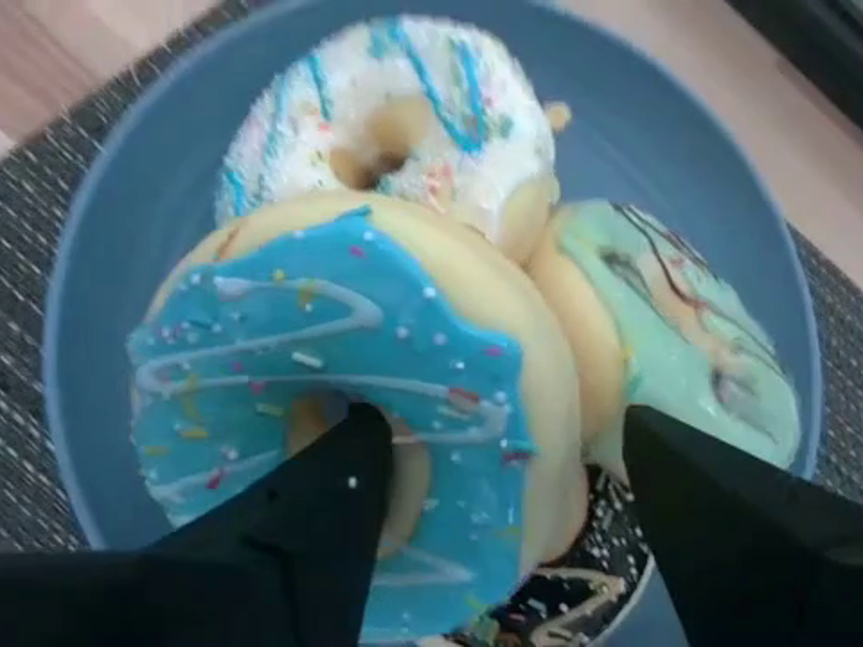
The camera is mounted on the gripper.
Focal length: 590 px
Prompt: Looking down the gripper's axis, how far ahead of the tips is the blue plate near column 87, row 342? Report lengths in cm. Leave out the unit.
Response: 2.2

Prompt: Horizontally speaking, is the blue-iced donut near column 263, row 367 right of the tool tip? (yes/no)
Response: No.

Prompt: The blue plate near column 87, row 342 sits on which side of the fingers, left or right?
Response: left

